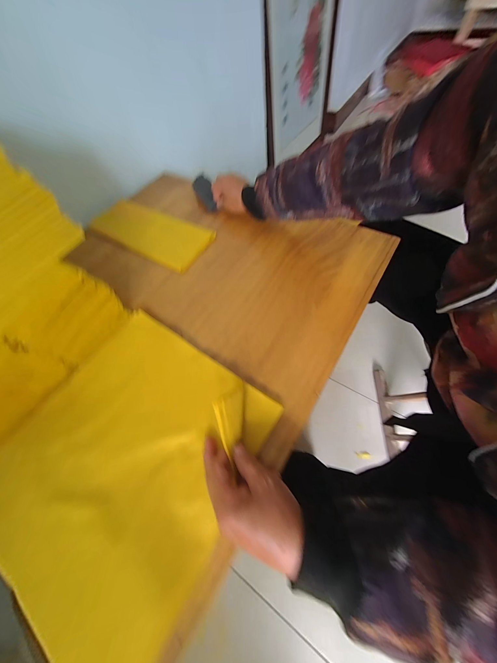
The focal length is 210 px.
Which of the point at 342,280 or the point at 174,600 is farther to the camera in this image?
the point at 342,280

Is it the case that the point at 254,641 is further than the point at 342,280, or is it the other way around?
the point at 254,641

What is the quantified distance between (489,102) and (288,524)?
1.147 ft

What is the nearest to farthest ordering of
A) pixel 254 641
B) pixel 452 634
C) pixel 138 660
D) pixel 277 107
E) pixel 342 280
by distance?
1. pixel 452 634
2. pixel 138 660
3. pixel 342 280
4. pixel 254 641
5. pixel 277 107

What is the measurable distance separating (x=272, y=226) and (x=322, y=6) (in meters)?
1.439

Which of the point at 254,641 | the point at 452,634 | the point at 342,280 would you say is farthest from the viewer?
the point at 254,641

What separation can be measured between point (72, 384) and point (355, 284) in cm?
48.6

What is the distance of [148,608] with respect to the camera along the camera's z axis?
0.205 metres

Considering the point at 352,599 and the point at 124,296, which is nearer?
the point at 352,599

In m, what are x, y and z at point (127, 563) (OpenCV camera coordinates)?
(-0.127, 0.244, 0.224)

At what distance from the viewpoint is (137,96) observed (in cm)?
63.8

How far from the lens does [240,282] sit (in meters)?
0.407

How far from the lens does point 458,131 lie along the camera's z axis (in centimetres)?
17.2

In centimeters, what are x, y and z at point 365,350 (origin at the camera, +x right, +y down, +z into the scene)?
(42.6, 6.8, 77.6)

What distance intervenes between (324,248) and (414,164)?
0.214 m

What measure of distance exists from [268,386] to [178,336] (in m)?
0.165

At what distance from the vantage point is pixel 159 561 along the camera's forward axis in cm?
22.0

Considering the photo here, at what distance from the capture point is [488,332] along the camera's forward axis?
20.6 centimetres

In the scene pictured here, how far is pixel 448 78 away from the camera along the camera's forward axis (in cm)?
17.7

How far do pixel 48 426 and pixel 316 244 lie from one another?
529 mm

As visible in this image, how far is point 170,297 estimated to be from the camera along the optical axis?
15.93 inches

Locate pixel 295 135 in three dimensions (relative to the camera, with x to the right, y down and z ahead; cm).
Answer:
(27.9, -115.5, 125.7)

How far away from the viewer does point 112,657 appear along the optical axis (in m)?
0.193
